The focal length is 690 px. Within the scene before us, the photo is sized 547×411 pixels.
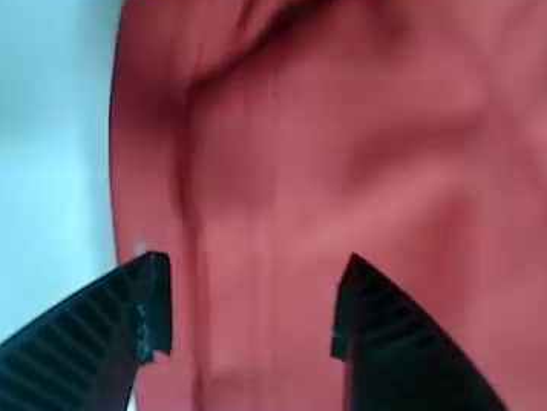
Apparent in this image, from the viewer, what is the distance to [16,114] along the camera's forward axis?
0.475 feet

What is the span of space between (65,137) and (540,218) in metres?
0.112

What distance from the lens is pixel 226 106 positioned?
0.494 ft

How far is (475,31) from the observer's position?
0.496 feet

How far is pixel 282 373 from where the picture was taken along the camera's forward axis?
18.1 cm

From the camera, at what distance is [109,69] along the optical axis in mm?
144

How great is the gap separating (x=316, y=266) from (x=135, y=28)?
70 mm

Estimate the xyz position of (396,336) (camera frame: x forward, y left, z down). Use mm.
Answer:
(109, -18, 20)

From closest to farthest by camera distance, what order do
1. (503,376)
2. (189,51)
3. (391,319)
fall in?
(391,319)
(189,51)
(503,376)

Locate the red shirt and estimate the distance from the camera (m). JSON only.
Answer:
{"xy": [425, 117], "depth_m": 0.159}

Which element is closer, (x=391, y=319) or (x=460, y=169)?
(x=391, y=319)

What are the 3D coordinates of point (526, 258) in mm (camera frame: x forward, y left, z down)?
(178, -60, 12)

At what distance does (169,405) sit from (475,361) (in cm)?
7.9

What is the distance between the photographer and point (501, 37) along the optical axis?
0.153 meters

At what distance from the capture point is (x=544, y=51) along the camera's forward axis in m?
0.157

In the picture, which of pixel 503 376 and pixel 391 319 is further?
pixel 503 376

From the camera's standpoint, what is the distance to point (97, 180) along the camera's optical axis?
15.4 cm
